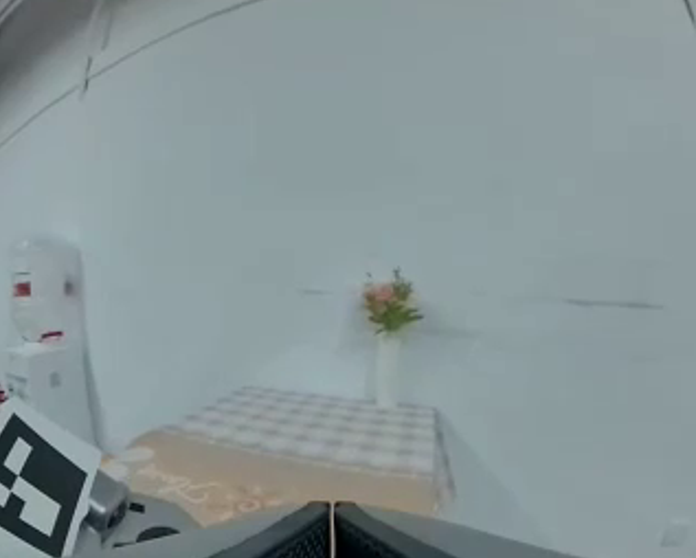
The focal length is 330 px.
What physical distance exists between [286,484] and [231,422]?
1.003 feet

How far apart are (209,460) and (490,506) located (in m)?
0.84

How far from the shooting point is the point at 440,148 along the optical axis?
899 mm

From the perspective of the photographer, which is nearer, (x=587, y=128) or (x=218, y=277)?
(x=587, y=128)

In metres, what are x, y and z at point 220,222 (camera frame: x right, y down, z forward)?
(-0.419, -0.193, 1.072)

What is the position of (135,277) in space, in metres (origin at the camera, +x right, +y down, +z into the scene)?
(-0.828, -0.027, 1.177)

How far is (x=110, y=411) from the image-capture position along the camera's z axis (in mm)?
1226

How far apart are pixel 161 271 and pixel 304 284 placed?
0.57 m

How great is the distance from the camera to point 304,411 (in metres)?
0.82

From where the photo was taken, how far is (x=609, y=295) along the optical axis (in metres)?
0.77

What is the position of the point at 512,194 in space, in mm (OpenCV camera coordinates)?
(437, -236, 847)

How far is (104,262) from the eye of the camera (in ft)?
4.04

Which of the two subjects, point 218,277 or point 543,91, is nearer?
point 543,91

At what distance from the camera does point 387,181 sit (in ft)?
3.06

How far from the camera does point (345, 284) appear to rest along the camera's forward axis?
95.7 centimetres

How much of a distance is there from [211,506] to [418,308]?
68.9 centimetres

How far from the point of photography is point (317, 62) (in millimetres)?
997

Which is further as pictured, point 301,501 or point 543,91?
point 543,91

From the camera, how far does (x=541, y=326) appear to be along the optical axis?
815 mm

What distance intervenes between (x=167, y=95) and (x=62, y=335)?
42.87 inches

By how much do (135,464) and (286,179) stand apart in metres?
0.85
